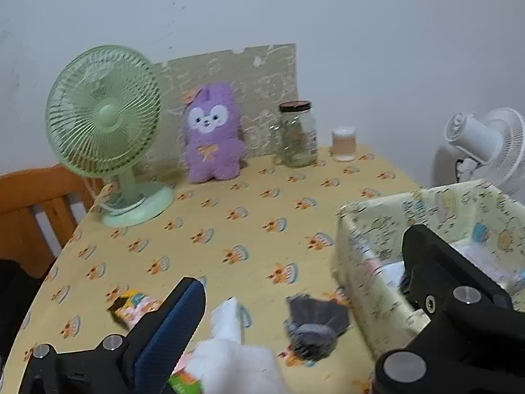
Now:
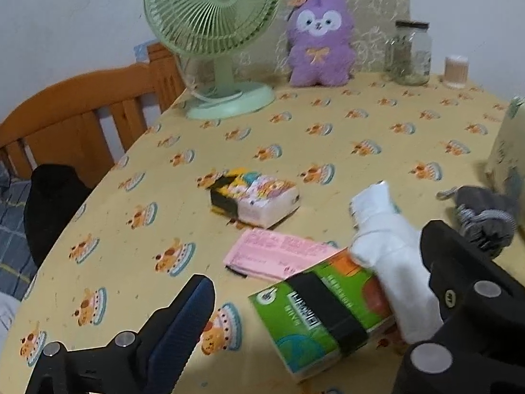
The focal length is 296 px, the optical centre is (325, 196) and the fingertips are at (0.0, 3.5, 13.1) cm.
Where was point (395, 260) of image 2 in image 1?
[209, 378]
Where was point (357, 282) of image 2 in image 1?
[196, 390]
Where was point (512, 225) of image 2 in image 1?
[330, 335]
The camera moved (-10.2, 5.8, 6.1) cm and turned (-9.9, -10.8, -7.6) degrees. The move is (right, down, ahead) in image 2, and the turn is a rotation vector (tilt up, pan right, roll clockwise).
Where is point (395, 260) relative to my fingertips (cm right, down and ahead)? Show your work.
Match in image 1: (209, 378)
Lens distortion: too large to triangulate
Depth ≈ 15.1 cm
Right of the camera ≈ 3.7 cm
Down from the camera ≈ 3.4 cm
Offset = (right, down, depth) - fingertips = (3.7, 3.4, 15.1) - (0.0, 3.5, 13.1) = (3.7, -0.1, 2.0) cm
Between the fingers? no
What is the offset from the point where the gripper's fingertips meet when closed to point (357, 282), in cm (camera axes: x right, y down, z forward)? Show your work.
Match in image 1: (196, 390)
Lens distortion: too large to triangulate
Depth ≈ 16.3 cm
Right of the camera ≈ 1.9 cm
Down from the camera ≈ 4.9 cm
Offset = (right, down, depth) - fingertips = (1.9, 4.9, 16.3) - (0.0, 3.5, 13.1) = (1.9, 1.4, 3.2) cm
Between the fingers? no
